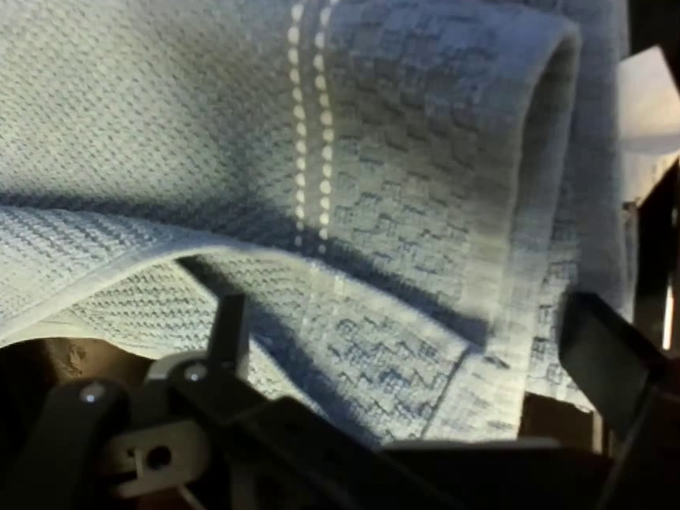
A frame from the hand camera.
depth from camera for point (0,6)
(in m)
0.214m
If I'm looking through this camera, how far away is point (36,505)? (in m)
0.081m
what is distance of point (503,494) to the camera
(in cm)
8.8cm
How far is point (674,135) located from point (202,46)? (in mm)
131mm
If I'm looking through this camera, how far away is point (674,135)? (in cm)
14.3cm
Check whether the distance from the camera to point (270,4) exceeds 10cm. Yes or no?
yes
